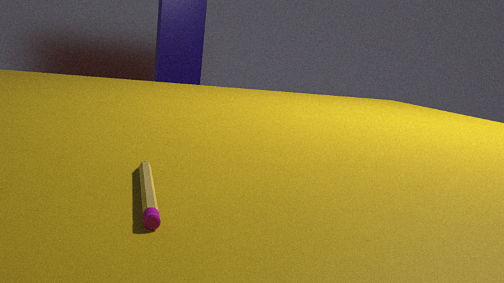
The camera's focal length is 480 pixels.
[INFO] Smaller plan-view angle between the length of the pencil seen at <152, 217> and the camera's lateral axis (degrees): 76
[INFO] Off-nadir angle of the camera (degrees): 80
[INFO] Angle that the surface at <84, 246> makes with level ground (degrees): 0
